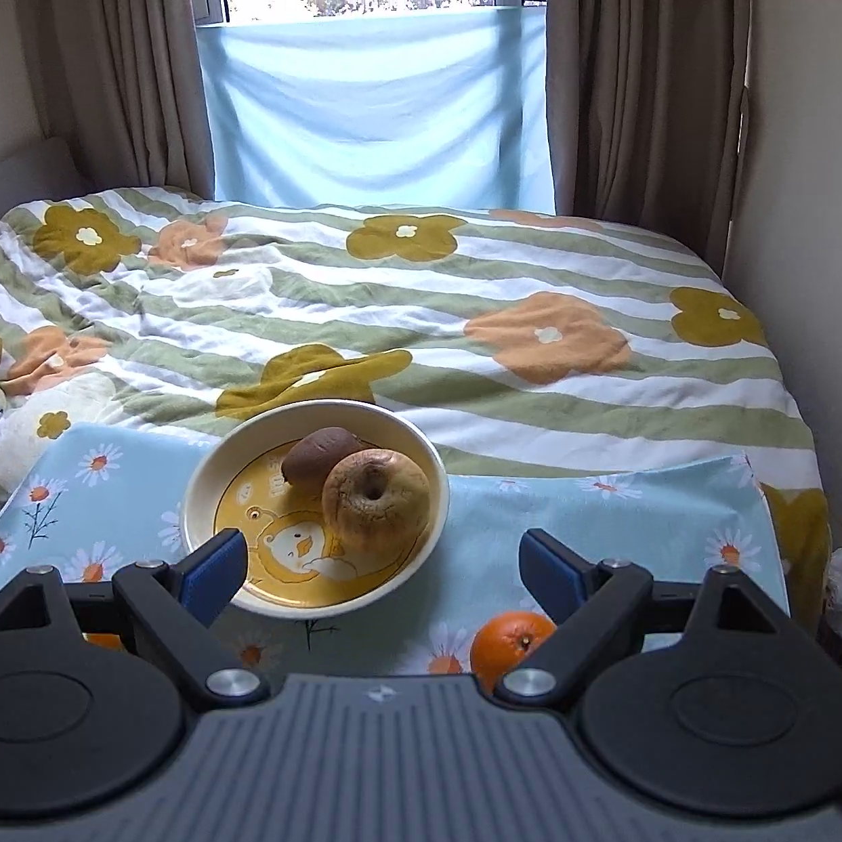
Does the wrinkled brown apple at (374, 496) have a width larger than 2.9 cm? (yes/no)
yes
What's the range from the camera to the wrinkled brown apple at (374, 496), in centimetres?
around 33.1 cm
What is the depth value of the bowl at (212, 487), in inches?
around 15.6 in
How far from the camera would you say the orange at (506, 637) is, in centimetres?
around 26.7 cm
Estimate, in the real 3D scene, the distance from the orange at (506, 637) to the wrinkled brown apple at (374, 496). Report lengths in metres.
around 0.125 m
